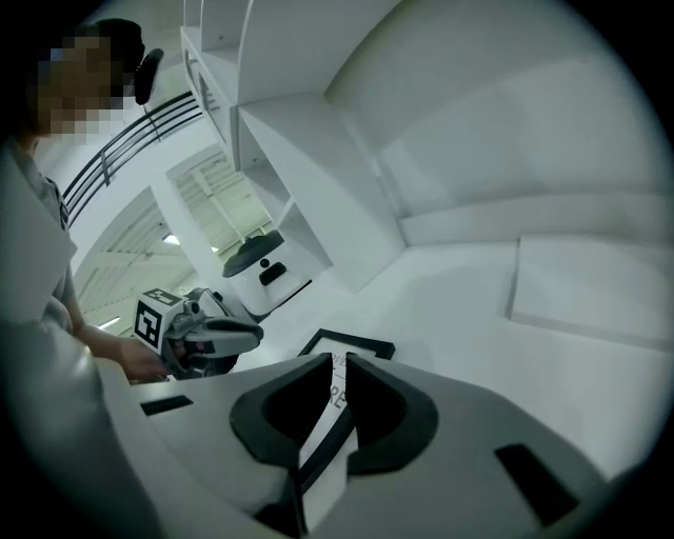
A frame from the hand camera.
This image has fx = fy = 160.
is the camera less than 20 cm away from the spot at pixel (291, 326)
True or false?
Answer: False.
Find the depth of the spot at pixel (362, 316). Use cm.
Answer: 29.6
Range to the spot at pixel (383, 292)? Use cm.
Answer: 32.3
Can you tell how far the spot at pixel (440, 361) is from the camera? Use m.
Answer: 0.149
